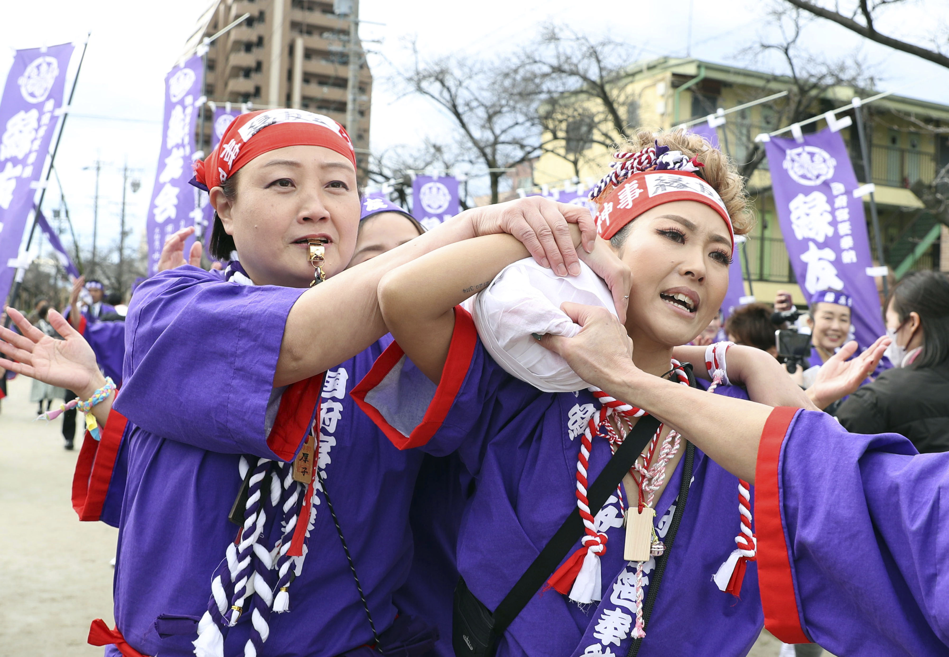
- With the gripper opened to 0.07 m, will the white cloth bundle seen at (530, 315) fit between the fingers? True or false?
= False
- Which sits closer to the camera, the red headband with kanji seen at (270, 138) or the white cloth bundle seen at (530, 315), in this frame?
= white cloth bundle
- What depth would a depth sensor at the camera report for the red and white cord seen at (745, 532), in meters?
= 1.3
